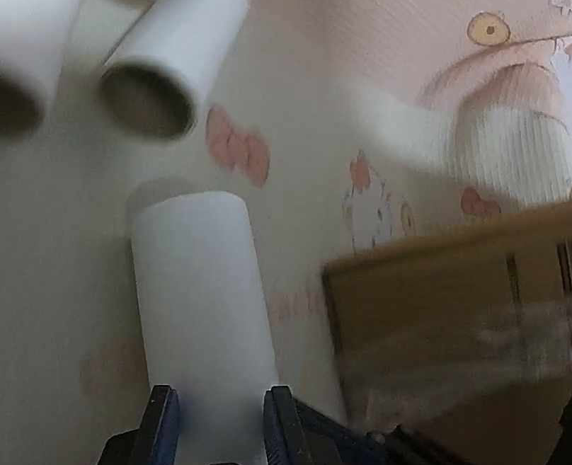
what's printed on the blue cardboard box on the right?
the cardboard box on the right is brown, not blue, and no clear print can be made out on it.
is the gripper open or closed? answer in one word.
open
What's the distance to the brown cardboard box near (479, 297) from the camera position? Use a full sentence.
Seen from the camera, the brown cardboard box near (479, 297) lies at a depth of 0.22 m.
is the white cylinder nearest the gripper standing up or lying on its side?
it looks like it's standing upright.
